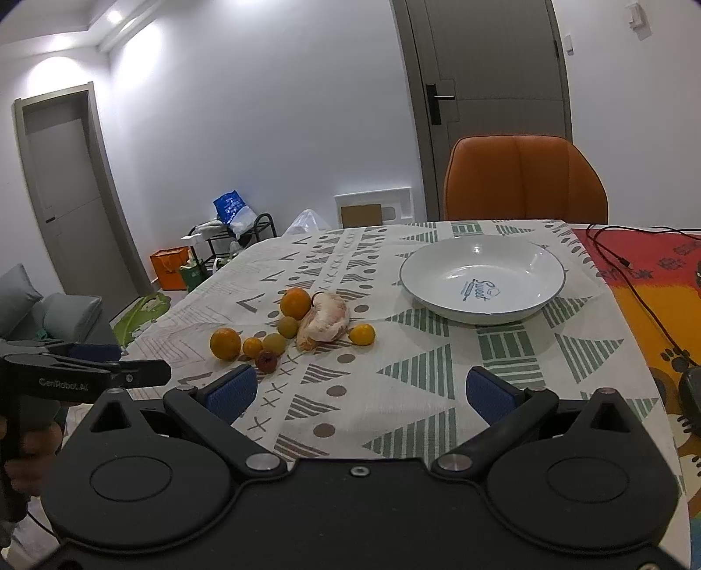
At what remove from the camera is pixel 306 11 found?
53.59 inches

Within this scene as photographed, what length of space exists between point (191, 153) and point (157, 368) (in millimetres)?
2323

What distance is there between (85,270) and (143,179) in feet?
2.928

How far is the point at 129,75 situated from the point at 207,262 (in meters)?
1.767

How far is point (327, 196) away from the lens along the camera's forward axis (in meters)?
1.945

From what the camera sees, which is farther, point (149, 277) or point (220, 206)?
point (149, 277)

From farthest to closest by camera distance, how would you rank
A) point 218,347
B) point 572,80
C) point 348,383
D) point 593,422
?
point 572,80 > point 218,347 > point 348,383 > point 593,422

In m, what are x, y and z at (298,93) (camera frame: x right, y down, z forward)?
(-0.364, -1.151, 1.648)

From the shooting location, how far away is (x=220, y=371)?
34.9 cm

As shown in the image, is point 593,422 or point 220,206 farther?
point 220,206

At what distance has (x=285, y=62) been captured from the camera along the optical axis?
1557mm

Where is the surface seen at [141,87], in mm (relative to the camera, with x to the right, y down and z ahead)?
(-1698, -1573, 1743)

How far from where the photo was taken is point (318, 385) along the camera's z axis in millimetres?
310

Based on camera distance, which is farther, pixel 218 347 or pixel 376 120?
pixel 376 120

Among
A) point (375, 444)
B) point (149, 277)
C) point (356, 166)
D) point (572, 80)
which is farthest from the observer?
point (149, 277)

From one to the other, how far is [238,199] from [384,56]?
1.294m

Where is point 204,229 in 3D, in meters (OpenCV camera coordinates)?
(-1.065, -0.411, 2.034)

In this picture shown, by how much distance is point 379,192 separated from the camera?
183.4 centimetres

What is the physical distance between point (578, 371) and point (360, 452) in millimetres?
213

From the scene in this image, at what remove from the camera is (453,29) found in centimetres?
127.5

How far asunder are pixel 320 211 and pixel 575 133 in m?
1.600

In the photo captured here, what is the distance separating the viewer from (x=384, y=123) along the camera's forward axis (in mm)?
1652

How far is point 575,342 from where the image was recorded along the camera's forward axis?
0.935 feet
